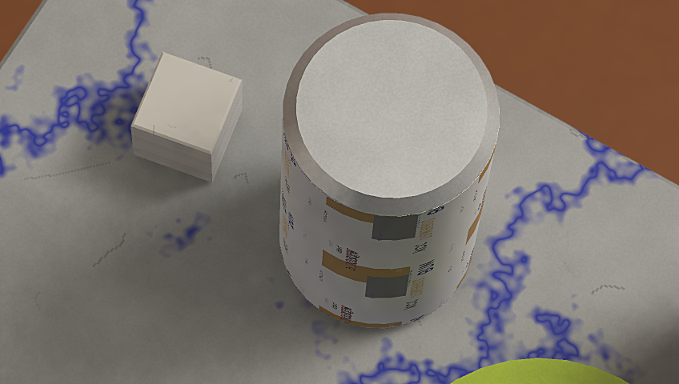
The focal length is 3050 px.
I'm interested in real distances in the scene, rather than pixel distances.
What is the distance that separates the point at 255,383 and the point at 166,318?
0.037 meters

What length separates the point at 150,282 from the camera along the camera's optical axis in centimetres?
102.9

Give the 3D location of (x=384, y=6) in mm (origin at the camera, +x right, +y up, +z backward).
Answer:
(28, 115, -1882)

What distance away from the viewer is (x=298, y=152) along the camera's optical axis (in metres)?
0.918

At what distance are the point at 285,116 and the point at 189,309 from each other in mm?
125

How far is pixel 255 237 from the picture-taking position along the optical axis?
1035 millimetres

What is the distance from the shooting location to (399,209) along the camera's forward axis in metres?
0.913

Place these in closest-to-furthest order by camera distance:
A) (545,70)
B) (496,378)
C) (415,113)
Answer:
(415,113), (496,378), (545,70)

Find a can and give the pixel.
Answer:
(384,168)

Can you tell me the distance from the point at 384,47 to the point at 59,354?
172 millimetres

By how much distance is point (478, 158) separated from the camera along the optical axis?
0.918 m

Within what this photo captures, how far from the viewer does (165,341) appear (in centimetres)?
102.2

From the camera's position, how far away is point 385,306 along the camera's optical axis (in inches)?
39.32

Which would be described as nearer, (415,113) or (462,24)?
(415,113)

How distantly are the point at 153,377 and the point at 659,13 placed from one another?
0.922 m

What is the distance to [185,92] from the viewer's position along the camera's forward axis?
102.1 centimetres

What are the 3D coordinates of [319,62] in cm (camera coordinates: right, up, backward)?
(-0.6, 4.0, -92.6)

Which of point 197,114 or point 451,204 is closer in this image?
point 451,204
